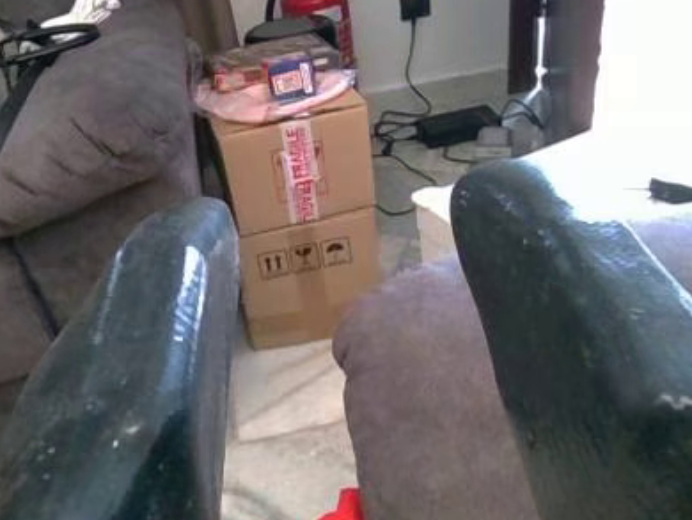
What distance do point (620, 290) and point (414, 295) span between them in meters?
0.375

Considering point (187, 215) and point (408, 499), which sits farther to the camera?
point (408, 499)

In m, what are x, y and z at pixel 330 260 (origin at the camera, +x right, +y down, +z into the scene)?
(-0.026, 0.001, 1.125)

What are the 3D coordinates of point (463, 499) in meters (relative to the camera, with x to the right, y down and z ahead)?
(0.057, 0.118, 0.357)

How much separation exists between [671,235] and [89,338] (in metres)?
0.457

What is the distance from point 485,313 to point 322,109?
3.103 ft

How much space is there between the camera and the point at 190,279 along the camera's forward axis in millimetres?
71

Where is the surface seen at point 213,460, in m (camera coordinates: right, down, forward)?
(-0.013, 0.020, 0.070)

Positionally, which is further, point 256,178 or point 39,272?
point 256,178

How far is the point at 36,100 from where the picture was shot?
804 mm

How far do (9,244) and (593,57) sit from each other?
797mm

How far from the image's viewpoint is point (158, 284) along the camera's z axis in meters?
0.069

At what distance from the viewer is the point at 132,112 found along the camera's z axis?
30.04 inches

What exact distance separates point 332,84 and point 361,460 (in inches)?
28.80

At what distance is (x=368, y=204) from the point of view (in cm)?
109.9

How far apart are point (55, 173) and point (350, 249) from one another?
49.8 cm

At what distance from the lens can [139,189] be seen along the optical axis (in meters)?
0.805

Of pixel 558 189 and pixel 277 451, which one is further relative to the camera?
pixel 277 451

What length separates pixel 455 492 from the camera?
0.360 metres

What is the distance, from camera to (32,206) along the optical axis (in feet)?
2.513

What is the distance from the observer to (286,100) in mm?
1012

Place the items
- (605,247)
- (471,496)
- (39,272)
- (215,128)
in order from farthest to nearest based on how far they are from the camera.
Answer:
1. (215,128)
2. (39,272)
3. (471,496)
4. (605,247)

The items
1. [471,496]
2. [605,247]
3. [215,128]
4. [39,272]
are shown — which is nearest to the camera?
[605,247]
